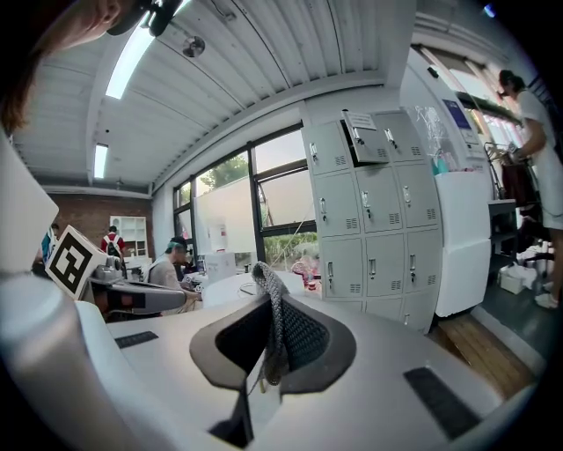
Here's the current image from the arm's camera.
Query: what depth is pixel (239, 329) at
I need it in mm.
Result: roughly 64 mm
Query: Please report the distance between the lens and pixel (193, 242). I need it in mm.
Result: roughly 2590 mm
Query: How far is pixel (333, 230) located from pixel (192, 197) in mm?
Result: roughly 3033 mm
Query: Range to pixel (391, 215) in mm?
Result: roughly 725 mm
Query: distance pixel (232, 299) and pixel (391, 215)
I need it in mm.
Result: roughly 1076 mm
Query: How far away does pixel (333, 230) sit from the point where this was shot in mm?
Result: roughly 877 mm
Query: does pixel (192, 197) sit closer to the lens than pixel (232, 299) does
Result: no
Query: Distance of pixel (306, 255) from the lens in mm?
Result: roughly 1810 mm
